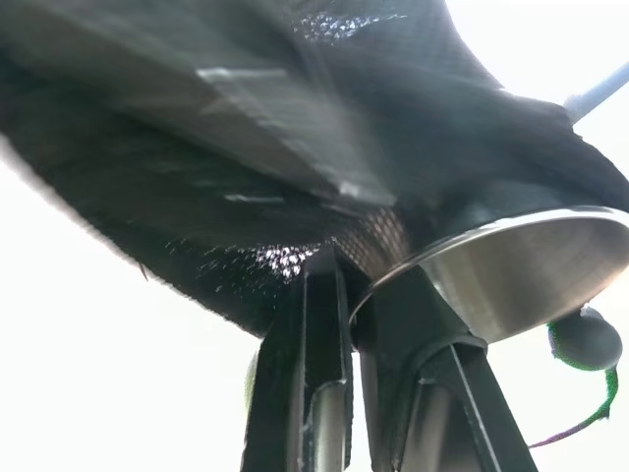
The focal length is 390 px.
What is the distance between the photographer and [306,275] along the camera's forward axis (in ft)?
0.23

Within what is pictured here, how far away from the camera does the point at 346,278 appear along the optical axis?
7.2 centimetres

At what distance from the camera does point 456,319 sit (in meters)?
0.06

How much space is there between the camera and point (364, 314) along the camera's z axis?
71 mm

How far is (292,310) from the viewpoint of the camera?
0.218ft

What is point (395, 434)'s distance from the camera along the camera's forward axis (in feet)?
0.20

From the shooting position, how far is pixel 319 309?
0.214 ft

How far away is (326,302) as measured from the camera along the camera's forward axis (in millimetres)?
66

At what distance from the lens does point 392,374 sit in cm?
6.0
